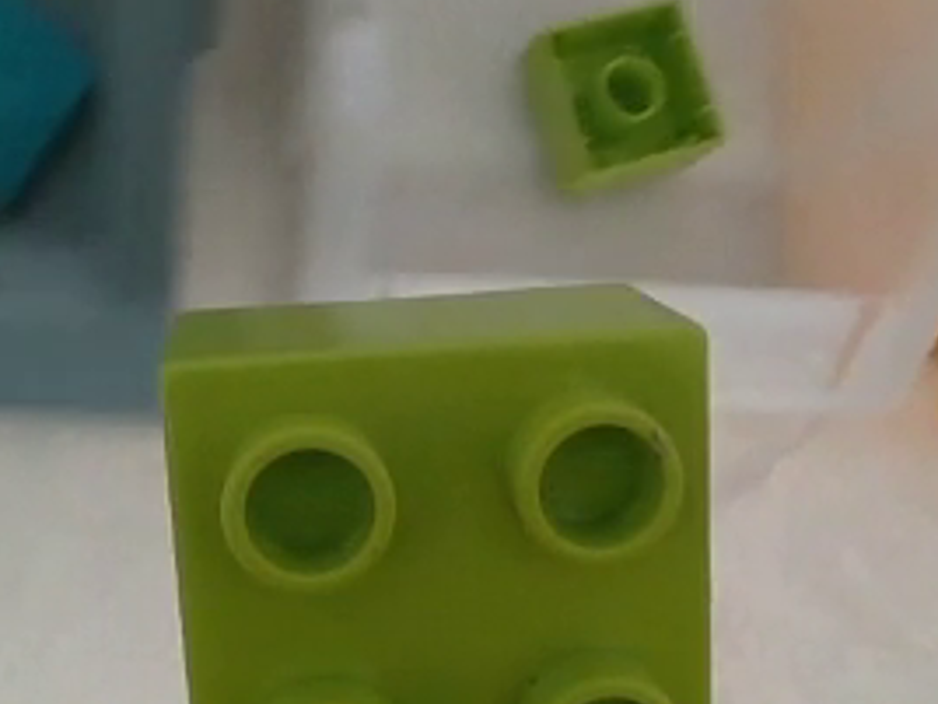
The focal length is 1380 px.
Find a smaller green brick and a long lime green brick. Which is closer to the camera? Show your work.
Smaller green brick: pixel (617, 85), depth: about 28.0 cm
Long lime green brick: pixel (439, 499), depth: about 7.7 cm
Depths: 7.7 < 28.0
Closer: long lime green brick
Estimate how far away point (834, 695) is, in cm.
29.4
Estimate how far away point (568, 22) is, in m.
0.297
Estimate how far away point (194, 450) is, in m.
0.076
